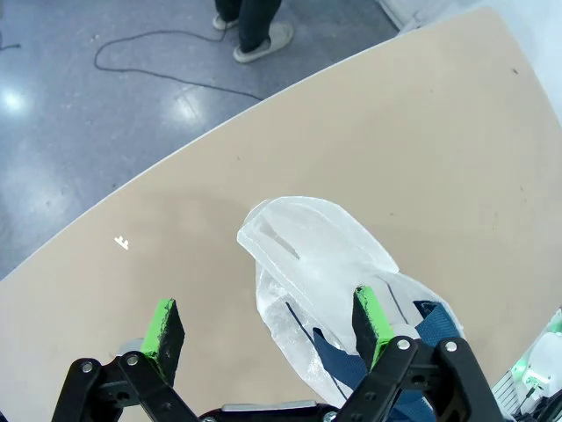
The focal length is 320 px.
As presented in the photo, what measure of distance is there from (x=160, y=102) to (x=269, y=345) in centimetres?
113.9

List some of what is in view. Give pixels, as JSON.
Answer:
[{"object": "bag", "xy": [312, 264]}]

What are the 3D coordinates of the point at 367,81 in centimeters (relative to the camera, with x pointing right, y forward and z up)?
(11.4, 38.3, 17.6)

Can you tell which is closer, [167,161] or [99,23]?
[167,161]

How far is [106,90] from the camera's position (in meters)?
1.165

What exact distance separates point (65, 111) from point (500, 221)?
5.149ft

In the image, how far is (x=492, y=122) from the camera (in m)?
0.409

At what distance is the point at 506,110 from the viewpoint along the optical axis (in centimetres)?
41.5

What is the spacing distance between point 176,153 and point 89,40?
4.467ft

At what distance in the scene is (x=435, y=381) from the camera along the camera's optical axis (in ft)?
0.288

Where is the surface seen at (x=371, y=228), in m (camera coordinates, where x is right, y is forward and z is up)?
(0.112, 0.379, -0.016)

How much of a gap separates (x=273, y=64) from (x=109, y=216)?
112.6 centimetres

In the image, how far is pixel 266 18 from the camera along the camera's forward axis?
0.988m

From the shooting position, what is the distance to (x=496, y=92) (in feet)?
1.354

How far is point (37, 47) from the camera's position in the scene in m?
1.124

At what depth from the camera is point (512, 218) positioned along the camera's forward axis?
411mm

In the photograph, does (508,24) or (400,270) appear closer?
(400,270)

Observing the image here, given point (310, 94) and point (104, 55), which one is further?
point (104, 55)
